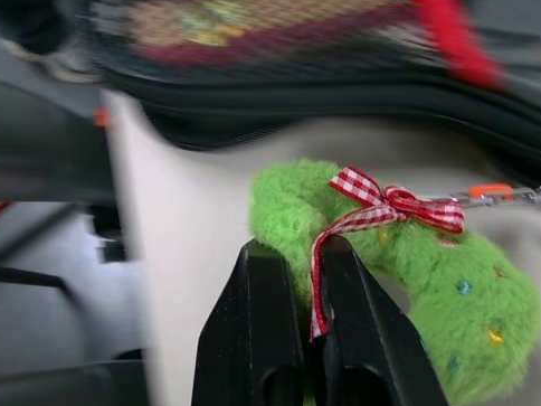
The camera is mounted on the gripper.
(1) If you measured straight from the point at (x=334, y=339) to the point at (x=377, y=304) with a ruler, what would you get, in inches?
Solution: 0.4 in
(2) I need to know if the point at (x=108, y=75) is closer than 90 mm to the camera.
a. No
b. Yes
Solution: a. No
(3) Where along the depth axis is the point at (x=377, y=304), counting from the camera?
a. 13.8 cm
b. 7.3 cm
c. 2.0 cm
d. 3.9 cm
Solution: b. 7.3 cm
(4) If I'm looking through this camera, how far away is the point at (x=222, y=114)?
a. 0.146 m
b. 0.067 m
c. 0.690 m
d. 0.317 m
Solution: a. 0.146 m
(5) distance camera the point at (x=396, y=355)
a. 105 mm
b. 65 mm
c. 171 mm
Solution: b. 65 mm
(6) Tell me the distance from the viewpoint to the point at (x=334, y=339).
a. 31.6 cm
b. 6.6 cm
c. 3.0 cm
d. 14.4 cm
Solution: b. 6.6 cm
